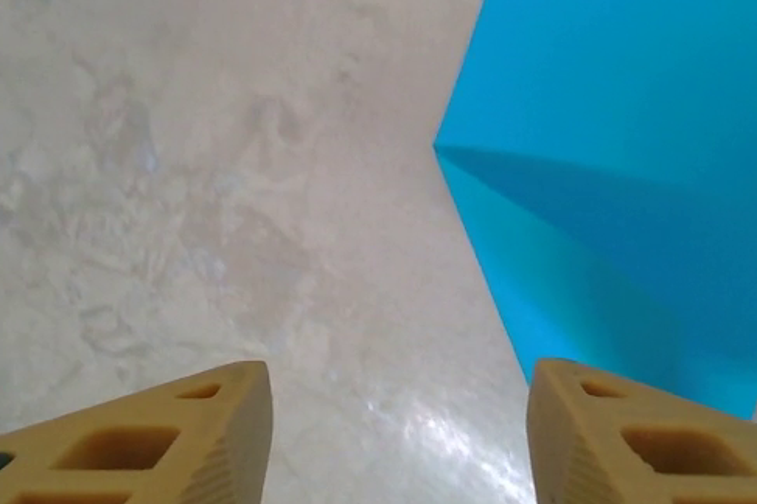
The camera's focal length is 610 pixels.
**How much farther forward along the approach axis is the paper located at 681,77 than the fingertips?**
3.0 in

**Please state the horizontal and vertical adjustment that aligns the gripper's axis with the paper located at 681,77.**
right by 2.7 in, then up by 1.0 in

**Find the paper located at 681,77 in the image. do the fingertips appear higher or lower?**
lower

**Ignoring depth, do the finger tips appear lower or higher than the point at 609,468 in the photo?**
higher

